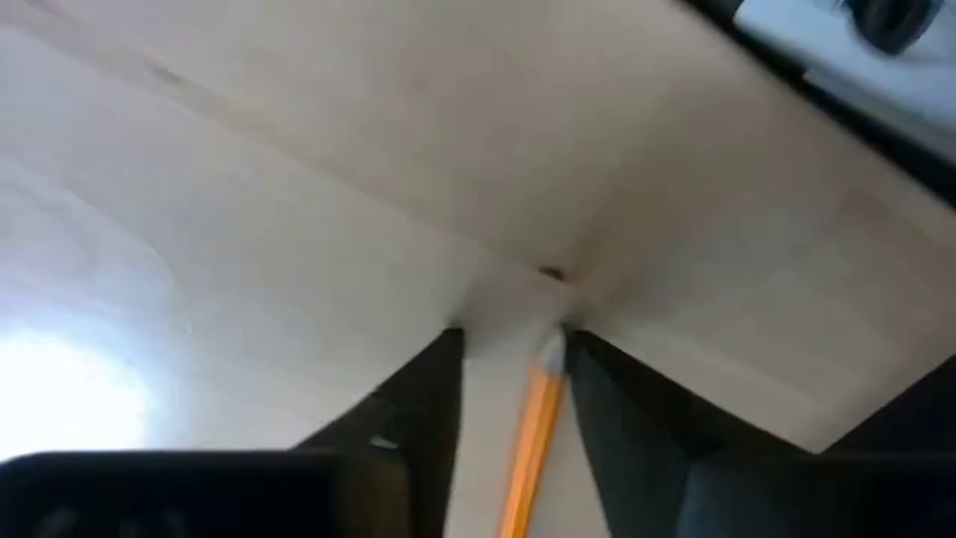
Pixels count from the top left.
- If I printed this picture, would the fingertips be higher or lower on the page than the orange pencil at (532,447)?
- Higher.
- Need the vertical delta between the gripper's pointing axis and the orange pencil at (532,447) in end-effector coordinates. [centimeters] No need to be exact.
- 3 cm down.
